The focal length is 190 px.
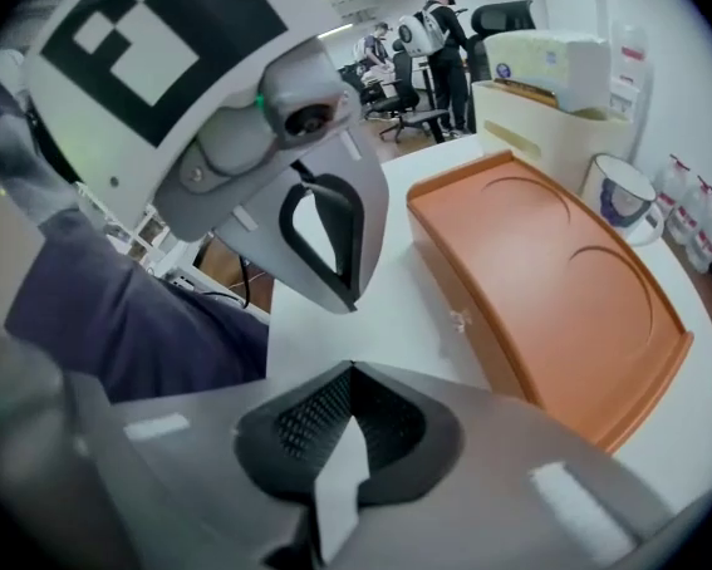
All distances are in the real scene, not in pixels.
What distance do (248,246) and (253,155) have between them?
0.162 feet

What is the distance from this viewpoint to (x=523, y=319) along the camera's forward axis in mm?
96

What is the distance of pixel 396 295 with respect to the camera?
20.9cm

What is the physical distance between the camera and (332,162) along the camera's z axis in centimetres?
9.7

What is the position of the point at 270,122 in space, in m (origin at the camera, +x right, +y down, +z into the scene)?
(-0.038, -0.070, 0.062)

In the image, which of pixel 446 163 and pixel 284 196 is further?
pixel 446 163

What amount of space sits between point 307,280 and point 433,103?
3804mm

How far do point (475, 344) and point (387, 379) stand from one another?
117mm

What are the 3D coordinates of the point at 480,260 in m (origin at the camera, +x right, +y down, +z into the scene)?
(0.092, -0.017, 0.125)

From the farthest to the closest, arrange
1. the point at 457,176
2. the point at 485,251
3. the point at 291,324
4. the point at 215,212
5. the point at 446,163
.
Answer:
the point at 446,163, the point at 291,324, the point at 457,176, the point at 485,251, the point at 215,212

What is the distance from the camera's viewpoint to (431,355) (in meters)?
0.165

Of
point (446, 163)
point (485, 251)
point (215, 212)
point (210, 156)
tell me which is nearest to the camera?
point (210, 156)

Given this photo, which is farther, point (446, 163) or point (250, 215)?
point (446, 163)

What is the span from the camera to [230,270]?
1.892m

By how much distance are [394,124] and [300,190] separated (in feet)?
10.581

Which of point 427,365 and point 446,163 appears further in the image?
point 446,163

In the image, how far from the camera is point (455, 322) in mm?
168

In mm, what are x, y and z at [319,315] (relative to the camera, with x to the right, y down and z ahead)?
(-46, 39, 237)

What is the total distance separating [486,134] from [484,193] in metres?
0.196

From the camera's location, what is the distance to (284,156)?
0.286 feet

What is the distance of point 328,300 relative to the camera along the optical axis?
130mm

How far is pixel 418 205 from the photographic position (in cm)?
17.0

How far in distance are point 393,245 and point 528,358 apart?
19.4 centimetres
